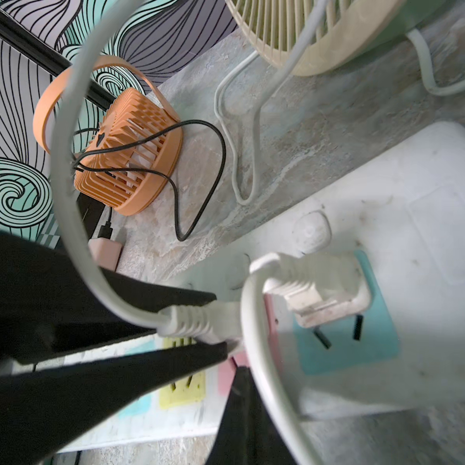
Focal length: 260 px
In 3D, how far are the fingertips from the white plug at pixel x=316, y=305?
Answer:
Around 3.4 cm to the white plug at pixel x=316, y=305.
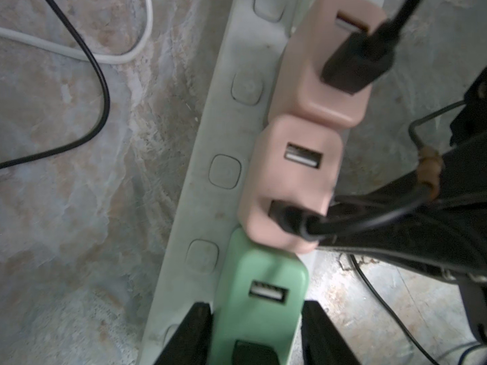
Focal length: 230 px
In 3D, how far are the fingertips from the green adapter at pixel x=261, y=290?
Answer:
Around 2.9 cm to the green adapter at pixel x=261, y=290.
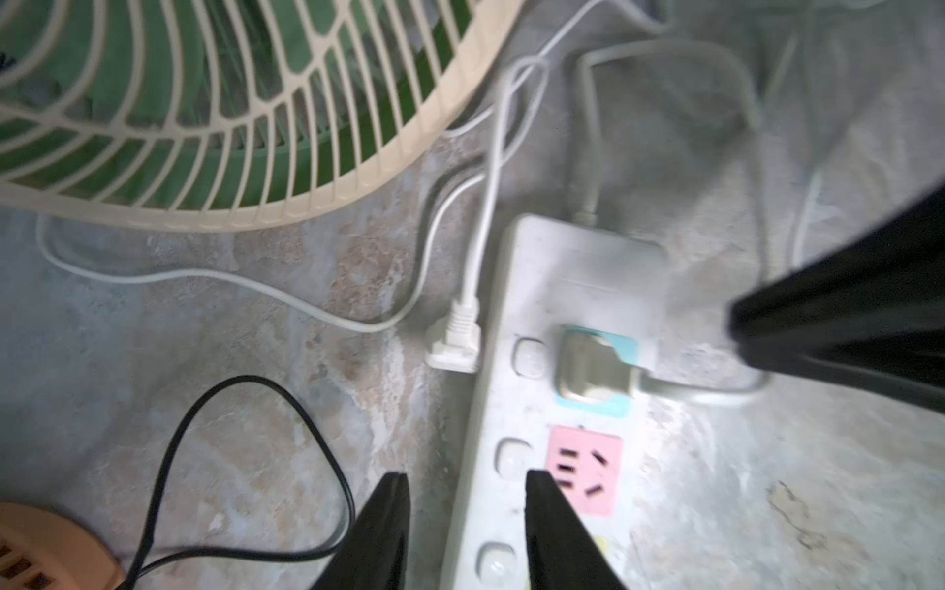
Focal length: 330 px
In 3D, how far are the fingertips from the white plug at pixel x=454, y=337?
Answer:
Around 6.3 cm to the white plug at pixel x=454, y=337.
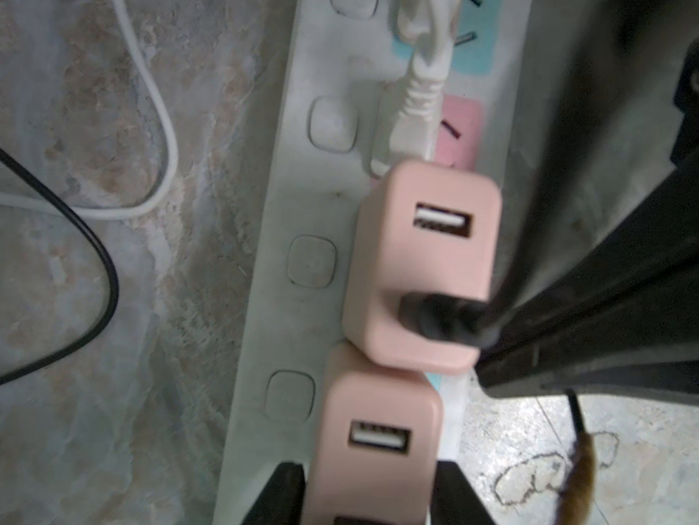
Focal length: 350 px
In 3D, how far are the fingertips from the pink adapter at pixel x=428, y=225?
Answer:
Around 6.5 cm to the pink adapter at pixel x=428, y=225.
